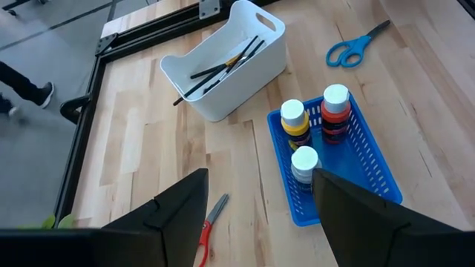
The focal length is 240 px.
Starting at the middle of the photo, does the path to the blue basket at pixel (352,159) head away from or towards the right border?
towards
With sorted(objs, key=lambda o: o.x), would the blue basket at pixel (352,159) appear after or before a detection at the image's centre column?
after
